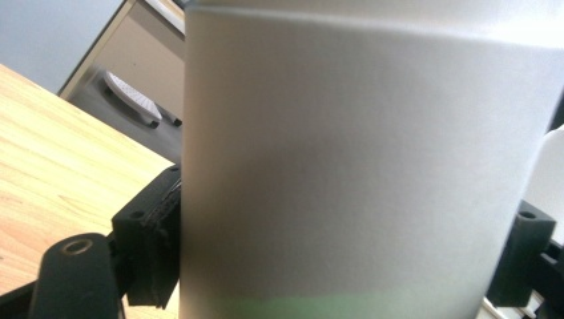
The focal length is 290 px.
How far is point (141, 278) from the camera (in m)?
0.07
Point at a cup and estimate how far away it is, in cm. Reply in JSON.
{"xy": [353, 165], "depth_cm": 5.1}
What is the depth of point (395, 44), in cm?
4.5
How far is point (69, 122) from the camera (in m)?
0.37
